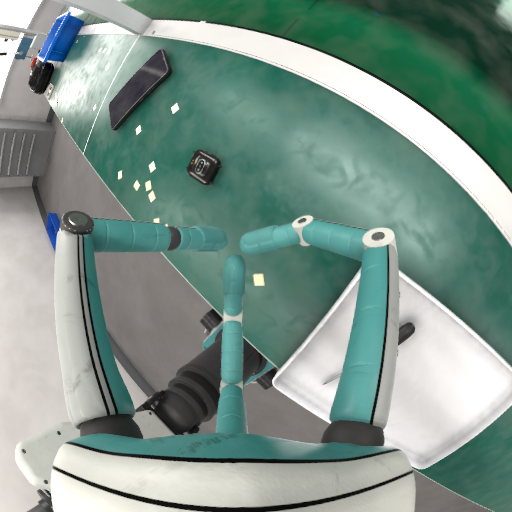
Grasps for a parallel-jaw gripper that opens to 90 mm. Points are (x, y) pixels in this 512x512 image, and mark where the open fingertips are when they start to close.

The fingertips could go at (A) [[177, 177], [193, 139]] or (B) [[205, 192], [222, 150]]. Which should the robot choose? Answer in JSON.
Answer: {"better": "B", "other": "misses"}

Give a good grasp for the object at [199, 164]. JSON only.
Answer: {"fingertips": [[195, 188], [215, 145]]}

